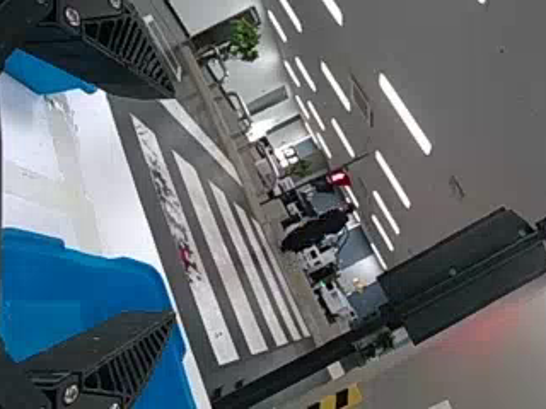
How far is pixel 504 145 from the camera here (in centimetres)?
294.0

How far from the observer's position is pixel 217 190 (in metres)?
5.075

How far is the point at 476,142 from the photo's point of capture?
10.941ft

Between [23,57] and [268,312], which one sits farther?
[268,312]

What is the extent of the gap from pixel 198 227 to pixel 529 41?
2.986m

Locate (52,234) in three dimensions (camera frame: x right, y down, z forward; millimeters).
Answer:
(-266, 36, 477)

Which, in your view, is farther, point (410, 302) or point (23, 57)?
point (410, 302)

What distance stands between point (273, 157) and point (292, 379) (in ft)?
23.218

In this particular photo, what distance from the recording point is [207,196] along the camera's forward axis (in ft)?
14.598

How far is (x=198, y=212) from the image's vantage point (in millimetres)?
3806

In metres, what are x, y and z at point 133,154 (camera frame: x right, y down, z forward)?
(-1.064, -0.389, 2.978)

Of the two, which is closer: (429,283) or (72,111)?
(72,111)

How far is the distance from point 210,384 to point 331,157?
6646 mm

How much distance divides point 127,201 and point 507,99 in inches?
114.75

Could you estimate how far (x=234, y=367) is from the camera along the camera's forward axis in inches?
109.00

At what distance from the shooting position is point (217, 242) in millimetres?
3892

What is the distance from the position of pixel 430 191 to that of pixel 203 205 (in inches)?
126.40

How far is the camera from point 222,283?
11.252 feet

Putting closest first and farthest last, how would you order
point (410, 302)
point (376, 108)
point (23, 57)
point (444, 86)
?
point (23, 57), point (410, 302), point (444, 86), point (376, 108)

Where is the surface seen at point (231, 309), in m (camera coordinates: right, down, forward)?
(-0.360, 0.926, 3.318)

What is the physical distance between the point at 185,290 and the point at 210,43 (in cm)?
700.6

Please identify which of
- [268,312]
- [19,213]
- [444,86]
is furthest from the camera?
[268,312]

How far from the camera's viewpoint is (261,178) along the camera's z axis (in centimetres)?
845.6
